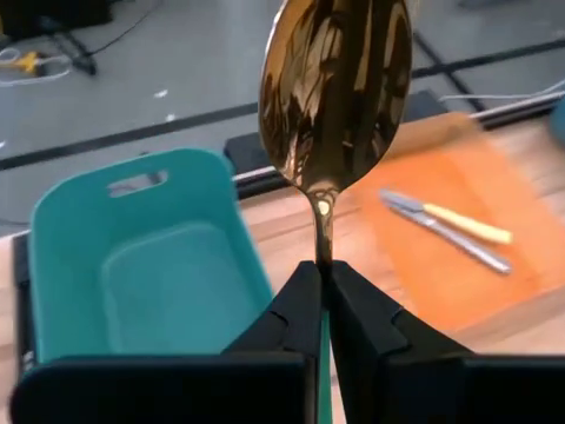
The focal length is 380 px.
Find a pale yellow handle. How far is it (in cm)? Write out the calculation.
Pixel: (486, 231)
Edges: (424, 209), (511, 241)
Size in pixels = sqrt((511 - 424)^2 + (241 - 209)^2) = 93 px
True size ≈ 11.1 cm
Distance from the camera = focal length * true size / size in pixels = 380 * 11.1 / 93 = 45.4 cm
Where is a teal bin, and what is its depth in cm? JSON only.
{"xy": [151, 287], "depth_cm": 42.3}
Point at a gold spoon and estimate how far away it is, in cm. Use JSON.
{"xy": [337, 71], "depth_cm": 9.6}
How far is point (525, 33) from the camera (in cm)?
230.4
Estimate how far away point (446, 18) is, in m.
2.337
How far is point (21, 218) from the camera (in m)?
1.430
